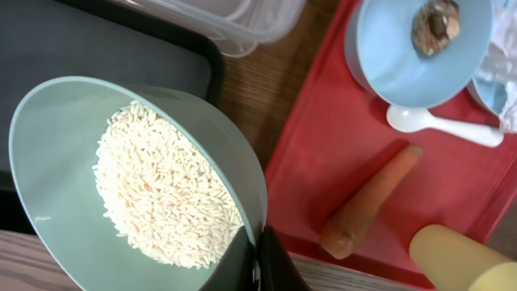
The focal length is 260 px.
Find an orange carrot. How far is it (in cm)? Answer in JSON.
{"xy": [345, 229], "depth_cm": 26.0}
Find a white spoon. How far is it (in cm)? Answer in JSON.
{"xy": [408, 120], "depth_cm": 26.1}
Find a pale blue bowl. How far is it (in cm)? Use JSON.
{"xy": [414, 80], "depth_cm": 25.3}
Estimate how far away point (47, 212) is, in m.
0.128
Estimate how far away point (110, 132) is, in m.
0.135
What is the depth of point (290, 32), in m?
0.235
